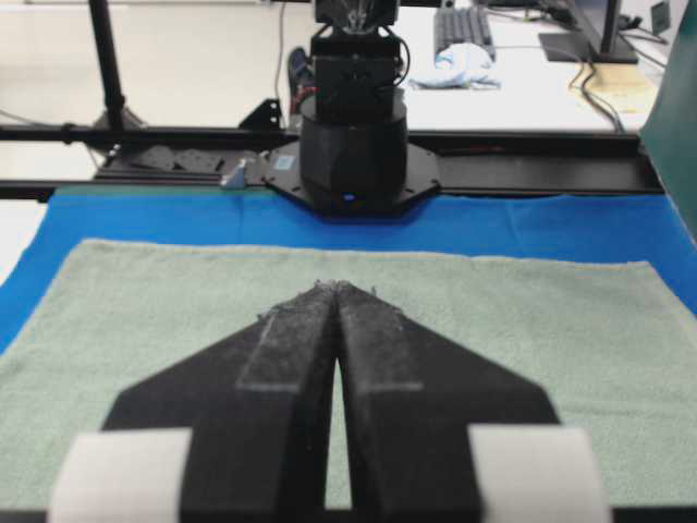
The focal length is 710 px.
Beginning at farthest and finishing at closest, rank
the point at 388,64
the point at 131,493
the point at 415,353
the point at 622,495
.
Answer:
the point at 388,64 → the point at 622,495 → the point at 415,353 → the point at 131,493

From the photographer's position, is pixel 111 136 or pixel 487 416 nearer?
pixel 487 416

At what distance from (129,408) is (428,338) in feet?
0.161

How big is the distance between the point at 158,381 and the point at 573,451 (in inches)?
2.02

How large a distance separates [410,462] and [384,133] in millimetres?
561

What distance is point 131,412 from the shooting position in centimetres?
8.2

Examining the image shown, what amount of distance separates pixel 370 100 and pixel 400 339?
20.49 inches

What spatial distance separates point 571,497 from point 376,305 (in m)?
0.061

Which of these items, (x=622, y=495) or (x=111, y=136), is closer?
(x=622, y=495)

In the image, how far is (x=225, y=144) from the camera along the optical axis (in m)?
0.769

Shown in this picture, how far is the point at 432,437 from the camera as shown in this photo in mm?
80

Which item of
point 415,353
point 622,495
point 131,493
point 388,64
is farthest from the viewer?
point 388,64

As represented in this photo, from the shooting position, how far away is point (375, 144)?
2.039 feet

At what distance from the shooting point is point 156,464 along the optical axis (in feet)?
0.253

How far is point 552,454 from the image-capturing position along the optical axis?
7.9cm

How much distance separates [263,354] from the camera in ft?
0.340

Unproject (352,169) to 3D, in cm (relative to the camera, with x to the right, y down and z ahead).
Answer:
(0.7, -9.2, 63.2)

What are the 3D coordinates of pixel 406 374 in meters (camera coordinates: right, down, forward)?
(0.008, 0.014, 0.096)

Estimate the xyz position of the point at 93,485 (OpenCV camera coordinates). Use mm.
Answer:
(-26, 22, 73)

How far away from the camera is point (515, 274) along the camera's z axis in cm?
57.2

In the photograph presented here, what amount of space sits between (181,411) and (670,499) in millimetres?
382

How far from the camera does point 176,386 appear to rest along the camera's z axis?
90 mm

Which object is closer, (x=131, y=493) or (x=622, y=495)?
(x=131, y=493)
